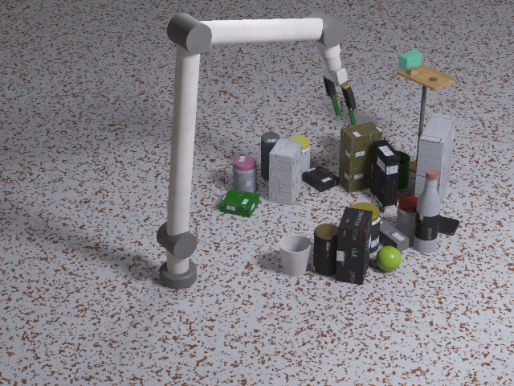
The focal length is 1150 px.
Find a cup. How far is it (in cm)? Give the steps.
Pixel: (295, 254)
Opposite edges: (295, 234), (295, 276)
Apparent span = 276 − 234 = 42 px
Physical span ≈ 10.7 cm
Distance from the camera = focal length × physical span ÷ apparent span = 1150 × 10.7 ÷ 42 = 293.0 cm
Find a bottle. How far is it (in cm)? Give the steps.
Pixel: (427, 215)
Opposite edges: (416, 210), (439, 212)
Apparent span = √((439 − 416)² + (212 − 210)²) = 23 px
Physical span ≈ 5.9 cm
Distance from the camera = focal length × physical span ÷ apparent span = 1150 × 5.9 ÷ 23 = 295.0 cm
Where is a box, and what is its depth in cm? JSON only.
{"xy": [436, 152], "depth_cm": 302.5}
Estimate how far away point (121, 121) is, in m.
3.58
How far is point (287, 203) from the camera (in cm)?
317.0
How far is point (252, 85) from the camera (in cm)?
377.5
